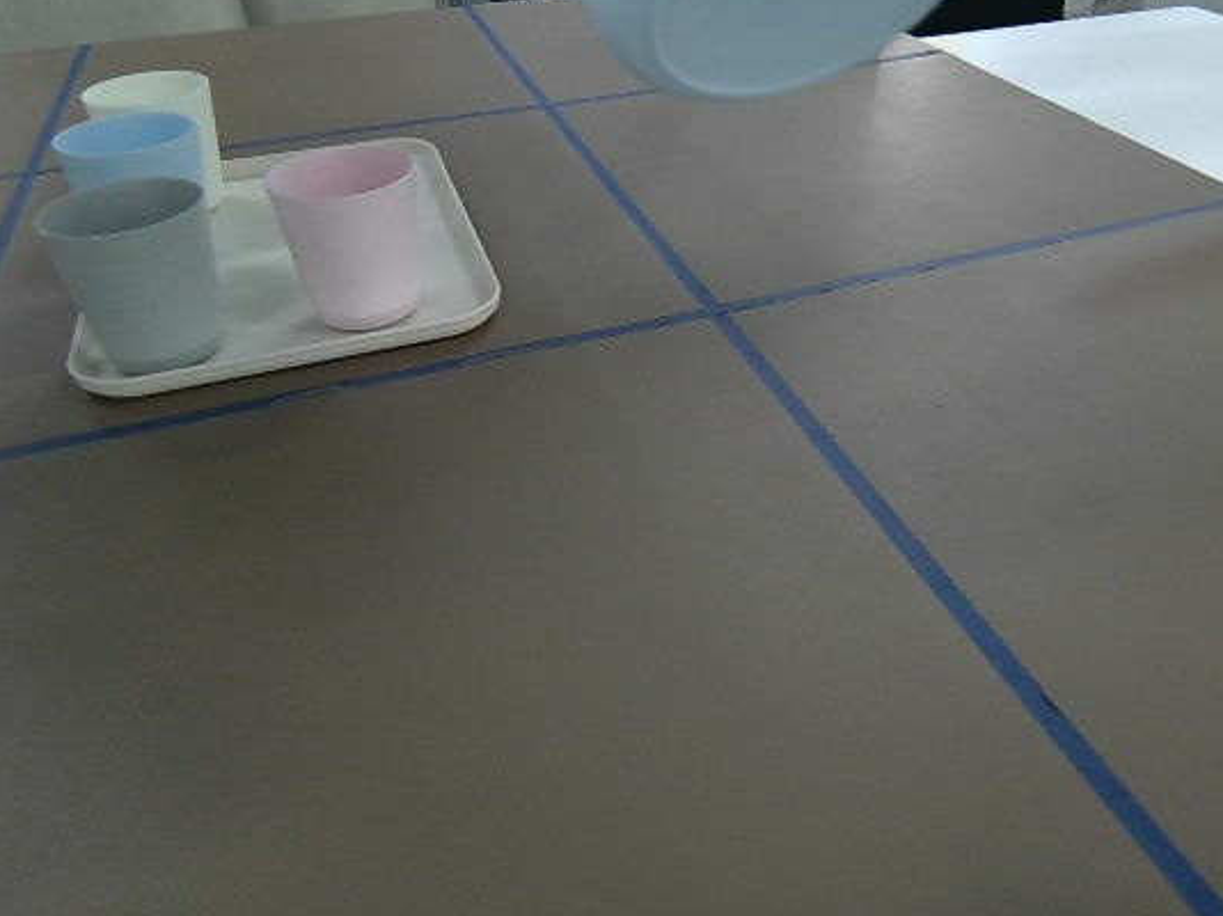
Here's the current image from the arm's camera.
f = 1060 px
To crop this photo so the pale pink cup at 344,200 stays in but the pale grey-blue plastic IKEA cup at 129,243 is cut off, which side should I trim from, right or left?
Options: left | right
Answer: left
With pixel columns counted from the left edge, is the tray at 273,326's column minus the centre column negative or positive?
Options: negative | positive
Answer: negative
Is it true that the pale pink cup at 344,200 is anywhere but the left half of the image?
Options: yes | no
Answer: no
